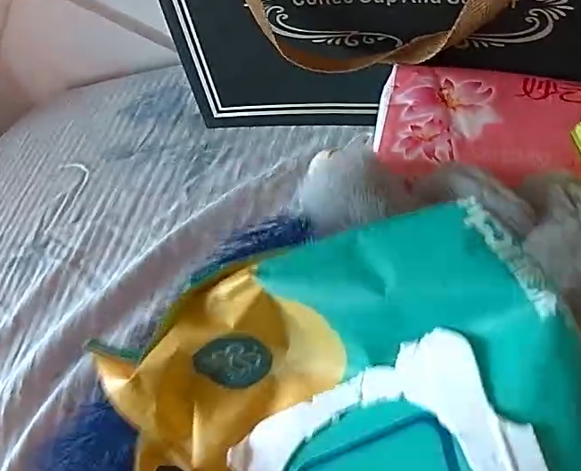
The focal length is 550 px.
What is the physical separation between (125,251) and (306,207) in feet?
0.448

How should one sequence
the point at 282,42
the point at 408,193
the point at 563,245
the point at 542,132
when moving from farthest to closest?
the point at 282,42, the point at 542,132, the point at 408,193, the point at 563,245

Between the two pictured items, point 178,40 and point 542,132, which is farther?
point 178,40

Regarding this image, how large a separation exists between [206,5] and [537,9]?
0.569 feet

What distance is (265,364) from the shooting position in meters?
0.110

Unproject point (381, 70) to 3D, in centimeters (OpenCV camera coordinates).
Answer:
(4.7, -9.1, 28.8)

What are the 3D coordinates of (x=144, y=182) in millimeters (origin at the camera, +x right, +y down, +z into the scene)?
(-94, -36, 343)

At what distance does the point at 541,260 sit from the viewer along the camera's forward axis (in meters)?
0.156

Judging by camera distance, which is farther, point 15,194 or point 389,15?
point 15,194

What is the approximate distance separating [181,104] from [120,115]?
54 millimetres

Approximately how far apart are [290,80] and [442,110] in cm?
10.3

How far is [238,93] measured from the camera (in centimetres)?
33.2

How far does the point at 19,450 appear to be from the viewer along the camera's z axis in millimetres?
233

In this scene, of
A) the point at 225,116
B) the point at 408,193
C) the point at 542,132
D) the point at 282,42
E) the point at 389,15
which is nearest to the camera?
the point at 408,193

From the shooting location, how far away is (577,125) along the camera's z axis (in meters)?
0.224

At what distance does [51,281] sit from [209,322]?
0.735 feet

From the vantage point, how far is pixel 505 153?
0.223 metres

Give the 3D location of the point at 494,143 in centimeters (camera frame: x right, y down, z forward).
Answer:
(8.8, -4.3, 22.8)

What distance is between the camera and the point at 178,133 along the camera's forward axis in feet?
1.218

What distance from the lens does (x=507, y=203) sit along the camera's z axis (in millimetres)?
181

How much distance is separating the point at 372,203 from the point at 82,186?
23.9 cm

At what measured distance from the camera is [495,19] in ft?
0.809

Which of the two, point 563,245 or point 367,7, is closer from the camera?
point 563,245
